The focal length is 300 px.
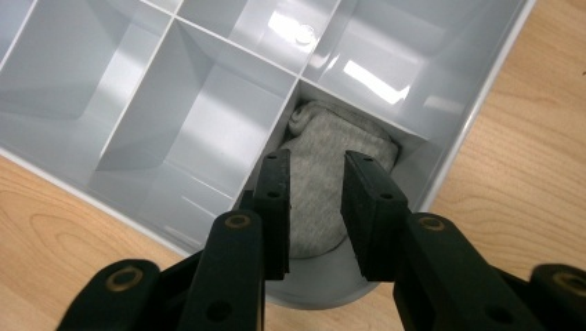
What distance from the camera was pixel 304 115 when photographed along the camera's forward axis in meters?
0.144

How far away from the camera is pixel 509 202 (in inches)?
6.74

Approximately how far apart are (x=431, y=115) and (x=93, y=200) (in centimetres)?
13.8

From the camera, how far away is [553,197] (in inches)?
6.68

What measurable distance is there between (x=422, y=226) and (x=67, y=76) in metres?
0.193

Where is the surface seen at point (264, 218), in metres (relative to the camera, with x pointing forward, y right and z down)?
(0.075, -0.007, 0.013)

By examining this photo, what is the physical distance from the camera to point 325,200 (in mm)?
139

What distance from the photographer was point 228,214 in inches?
2.91

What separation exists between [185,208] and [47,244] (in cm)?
12.1

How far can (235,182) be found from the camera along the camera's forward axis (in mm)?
179

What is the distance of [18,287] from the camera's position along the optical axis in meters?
0.192

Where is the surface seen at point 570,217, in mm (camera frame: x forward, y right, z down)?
(169, 158, 29)

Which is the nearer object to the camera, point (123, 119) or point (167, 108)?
point (123, 119)

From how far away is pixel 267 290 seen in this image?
101mm

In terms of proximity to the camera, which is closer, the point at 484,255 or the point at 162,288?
the point at 162,288

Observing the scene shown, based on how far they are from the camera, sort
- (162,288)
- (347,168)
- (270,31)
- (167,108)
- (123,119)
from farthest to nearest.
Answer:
(270,31), (167,108), (123,119), (347,168), (162,288)

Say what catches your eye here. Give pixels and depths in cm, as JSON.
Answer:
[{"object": "rolled grey sock", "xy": [332, 138], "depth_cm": 14.0}, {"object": "tray", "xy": [484, 88], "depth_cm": 9.7}]

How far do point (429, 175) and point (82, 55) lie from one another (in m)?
0.189
